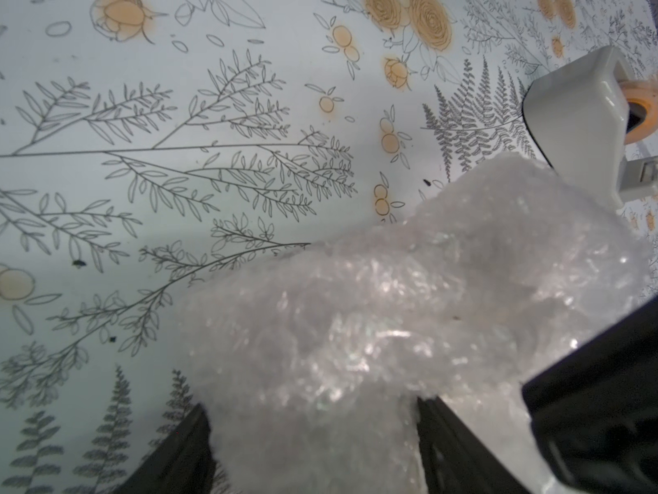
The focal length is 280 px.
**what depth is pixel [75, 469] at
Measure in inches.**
About 3.3in.

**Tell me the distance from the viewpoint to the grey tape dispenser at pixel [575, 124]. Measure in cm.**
About 21.5cm.

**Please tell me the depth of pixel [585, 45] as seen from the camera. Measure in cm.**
About 30.2cm.

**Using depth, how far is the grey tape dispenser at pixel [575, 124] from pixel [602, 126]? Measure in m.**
About 0.015m.

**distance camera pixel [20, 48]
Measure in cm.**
About 8.8cm.

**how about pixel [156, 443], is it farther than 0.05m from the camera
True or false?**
True.

